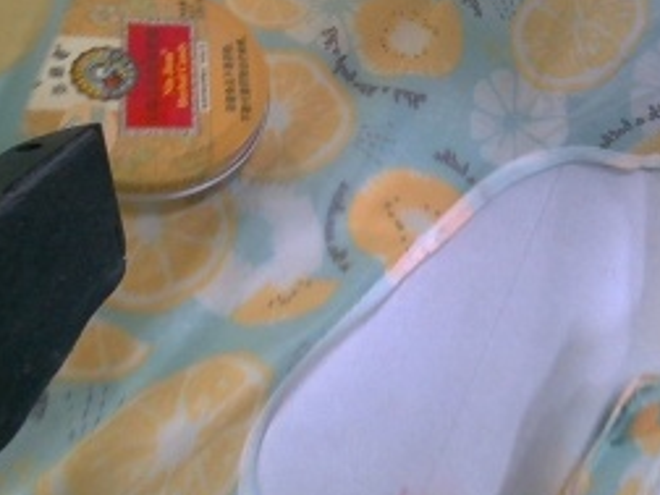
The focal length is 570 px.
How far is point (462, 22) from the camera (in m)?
0.223
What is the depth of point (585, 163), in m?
0.218
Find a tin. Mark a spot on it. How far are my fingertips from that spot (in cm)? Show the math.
Where the fingertips would meet: at (383, 175), depth ≈ 10.8 cm
Tin: at (150, 82), depth ≈ 16.5 cm
Ahead = object depth - fingertip depth = 16.5 - 10.8 = 5.7 cm
Right of the fingertips ≈ -6.5 cm
Down from the fingertips ≈ -3.0 cm
Total distance = √(ahead² + right² + down²) = √(5.7² + (-6.5)² + (-3.0)²) = 9.2 cm
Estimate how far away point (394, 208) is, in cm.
18.8
